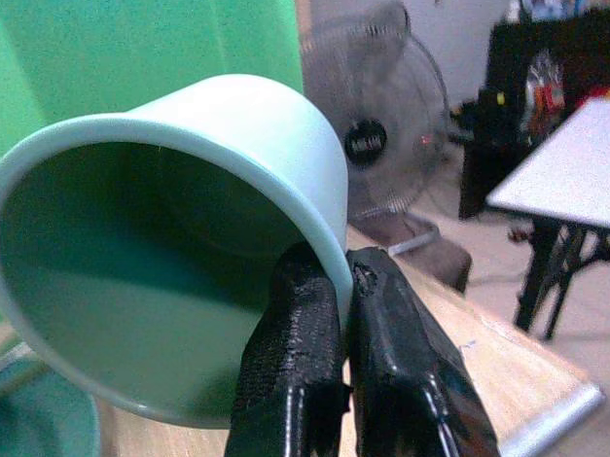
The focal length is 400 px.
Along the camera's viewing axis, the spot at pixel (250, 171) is 0.065 m out.
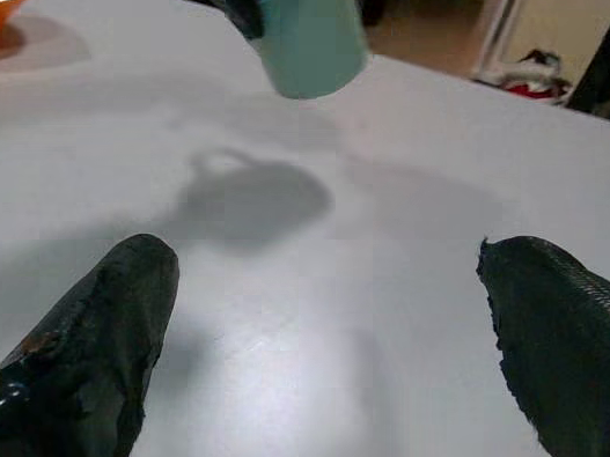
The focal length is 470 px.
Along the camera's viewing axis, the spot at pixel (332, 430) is 0.221 m out.
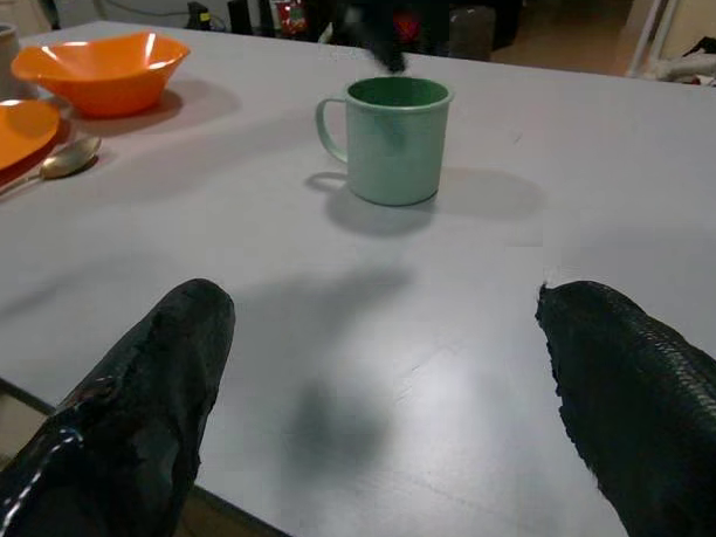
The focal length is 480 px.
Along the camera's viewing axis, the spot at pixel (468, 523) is 0.189 m out.
